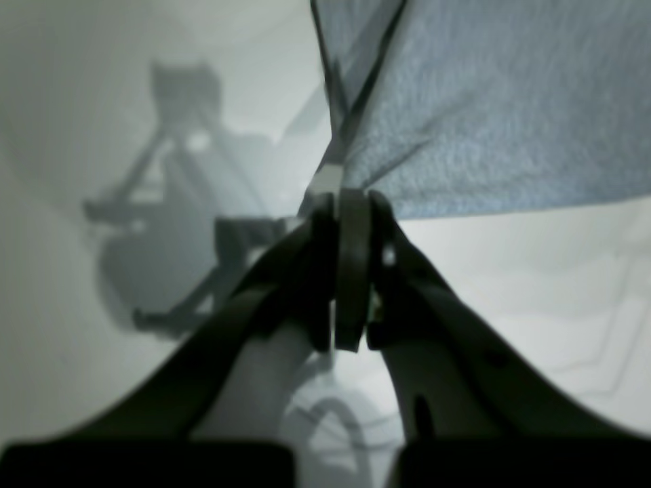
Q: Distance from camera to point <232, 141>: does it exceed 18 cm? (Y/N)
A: Y
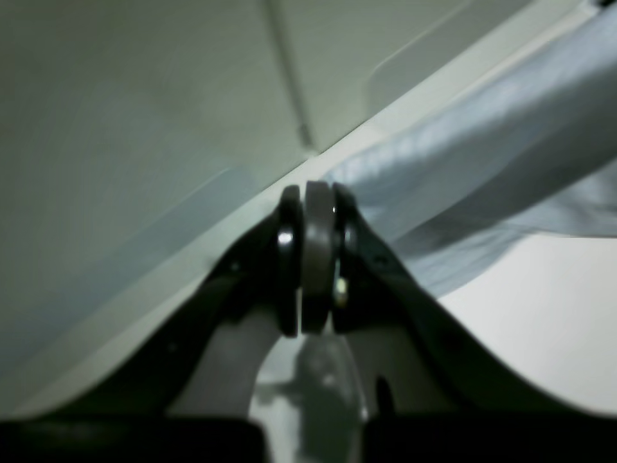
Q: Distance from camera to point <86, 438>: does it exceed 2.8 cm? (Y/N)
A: Y
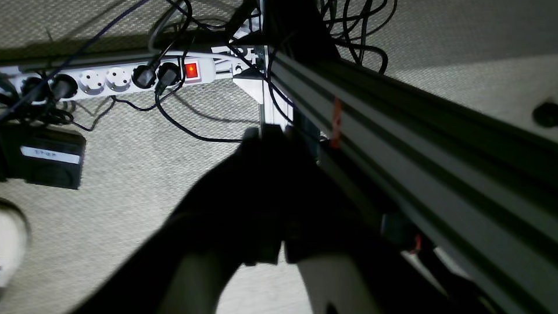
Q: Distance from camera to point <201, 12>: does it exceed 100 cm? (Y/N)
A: N
